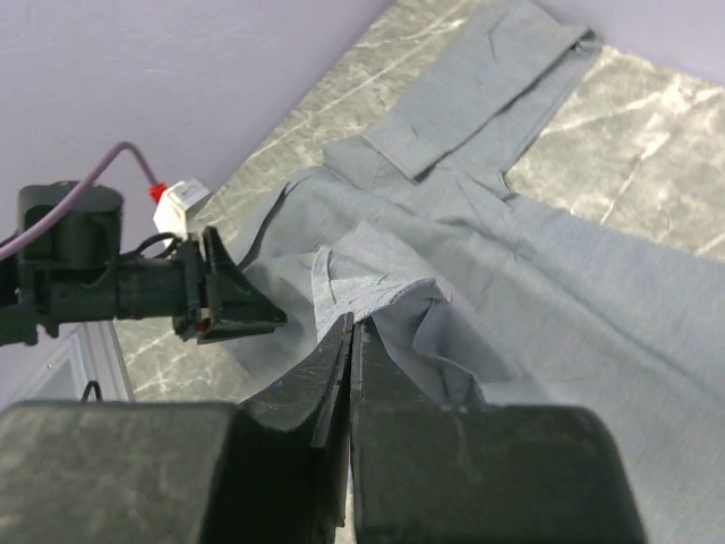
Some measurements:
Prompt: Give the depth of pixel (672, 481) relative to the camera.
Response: About 307 millimeters from the camera.

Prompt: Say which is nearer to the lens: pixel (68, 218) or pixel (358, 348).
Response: Pixel (358, 348) is in front.

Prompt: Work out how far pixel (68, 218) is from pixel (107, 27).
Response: Looks like 304 millimeters.

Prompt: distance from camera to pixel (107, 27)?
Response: Close to 505 millimeters.

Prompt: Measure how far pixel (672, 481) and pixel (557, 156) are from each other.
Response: Close to 291 millimeters.

